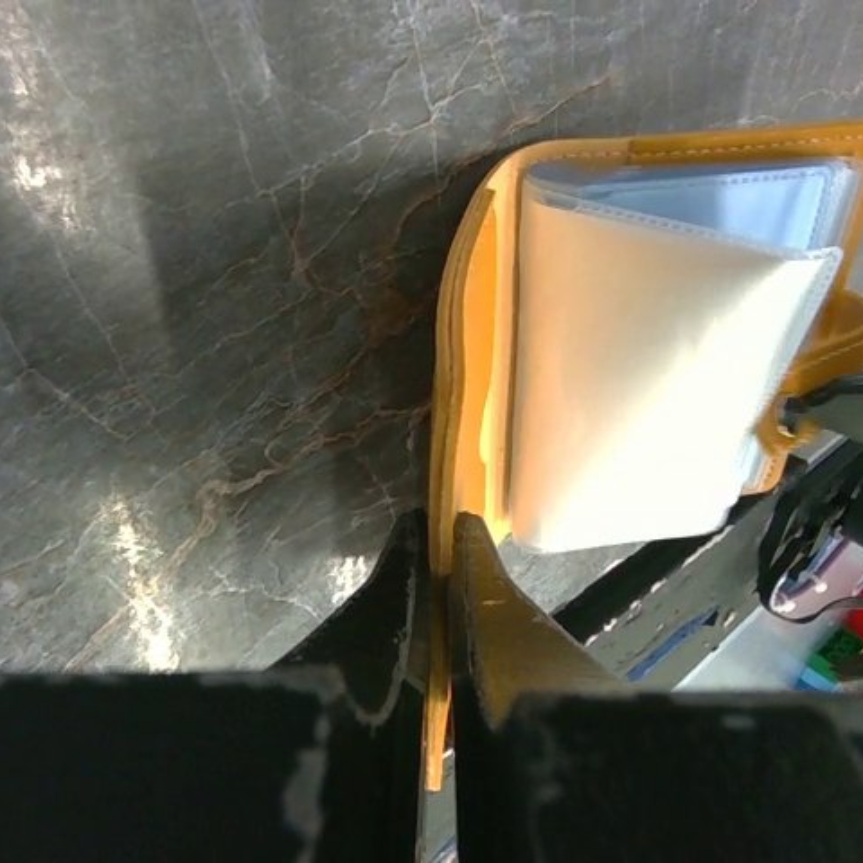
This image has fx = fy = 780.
approach-axis distance from the jaw tips to the wallet at (649, 310): 3.2 cm
the wallet at (649, 310) left/right of gripper: Right
